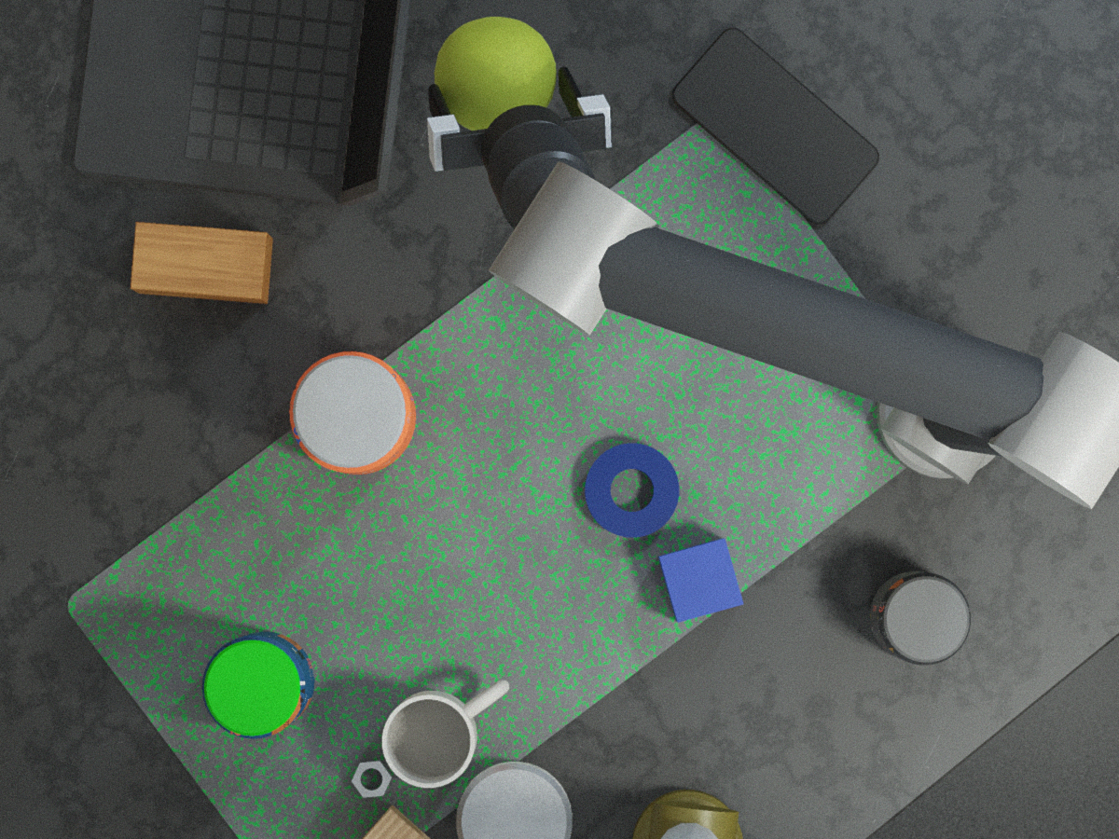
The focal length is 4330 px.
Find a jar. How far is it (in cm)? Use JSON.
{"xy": [257, 684], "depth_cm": 306.5}
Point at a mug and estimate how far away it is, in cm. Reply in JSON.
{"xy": [435, 735], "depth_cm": 320.5}
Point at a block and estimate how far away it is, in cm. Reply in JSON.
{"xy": [201, 263], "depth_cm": 315.0}
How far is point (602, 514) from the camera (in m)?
3.194
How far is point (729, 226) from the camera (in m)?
3.219
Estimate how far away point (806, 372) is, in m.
2.657
